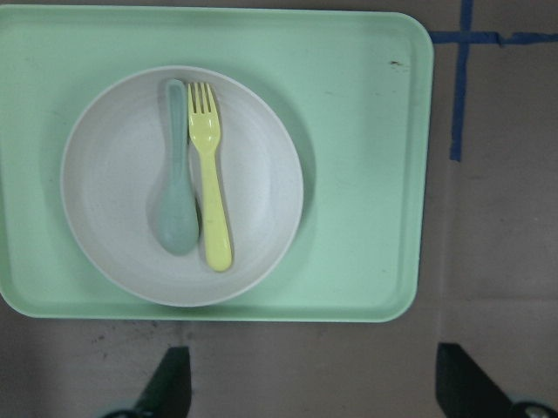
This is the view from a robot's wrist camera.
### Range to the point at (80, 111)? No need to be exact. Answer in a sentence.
The camera sees the point at (80, 111) at a depth of 34cm.

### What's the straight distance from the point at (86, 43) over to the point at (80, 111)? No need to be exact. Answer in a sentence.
The vector from the point at (86, 43) to the point at (80, 111) has a length of 5cm.

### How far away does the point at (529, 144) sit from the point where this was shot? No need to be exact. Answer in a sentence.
Measured from the camera, the point at (529, 144) is 36cm away.

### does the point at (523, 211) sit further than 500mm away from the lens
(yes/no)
no

